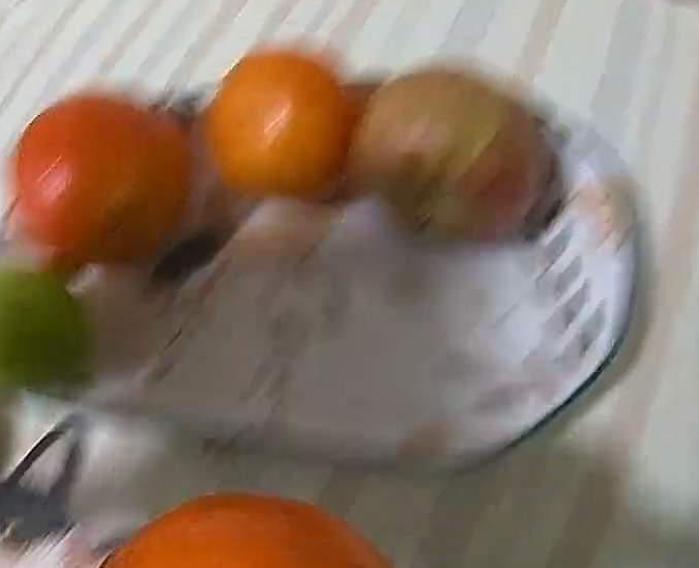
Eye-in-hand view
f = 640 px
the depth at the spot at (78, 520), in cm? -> about 23.1 cm
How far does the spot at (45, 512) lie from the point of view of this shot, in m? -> about 0.236 m
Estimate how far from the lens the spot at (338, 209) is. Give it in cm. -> about 25.7 cm
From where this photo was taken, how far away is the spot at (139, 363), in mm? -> about 246 mm
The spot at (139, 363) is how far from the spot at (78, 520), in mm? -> about 70 mm
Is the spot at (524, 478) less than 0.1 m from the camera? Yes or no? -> no
